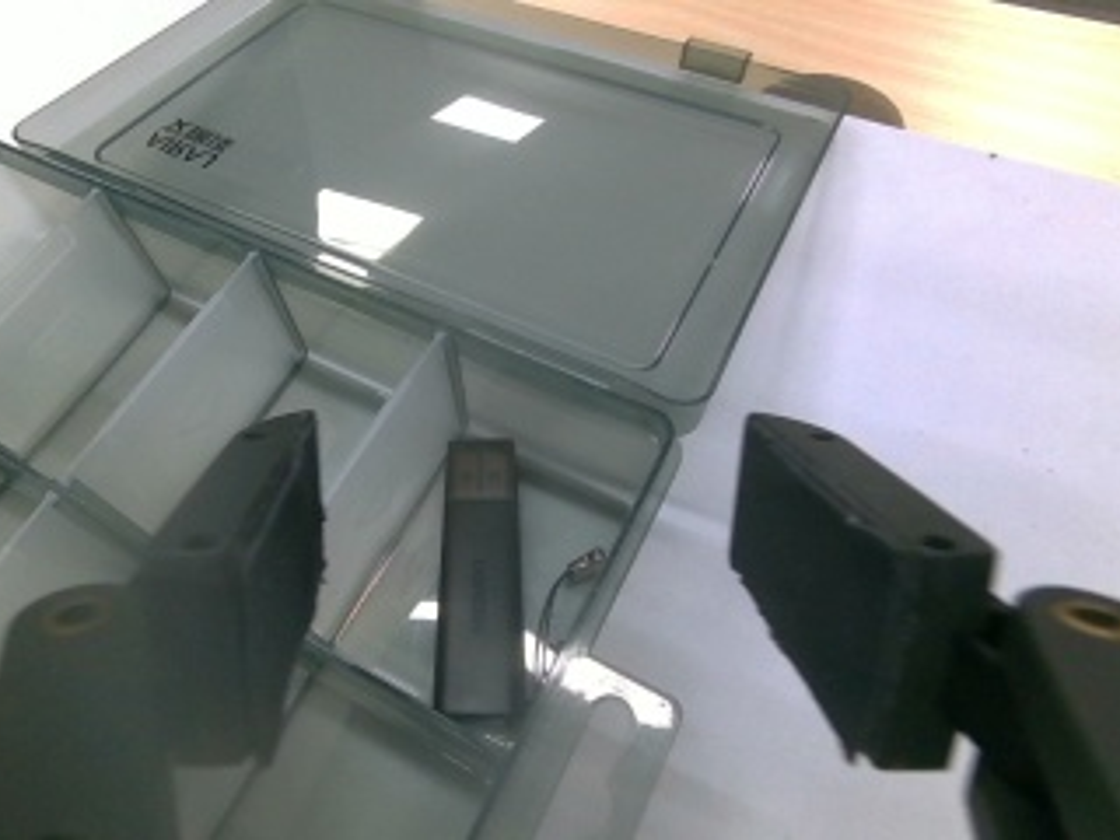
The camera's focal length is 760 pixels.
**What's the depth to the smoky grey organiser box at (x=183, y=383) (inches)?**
6 in

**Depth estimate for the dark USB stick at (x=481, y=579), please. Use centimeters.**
16 cm

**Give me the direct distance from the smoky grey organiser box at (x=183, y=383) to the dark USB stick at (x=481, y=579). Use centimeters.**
7 cm

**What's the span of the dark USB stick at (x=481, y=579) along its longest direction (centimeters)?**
6 cm

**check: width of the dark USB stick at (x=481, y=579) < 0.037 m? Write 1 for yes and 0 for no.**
1

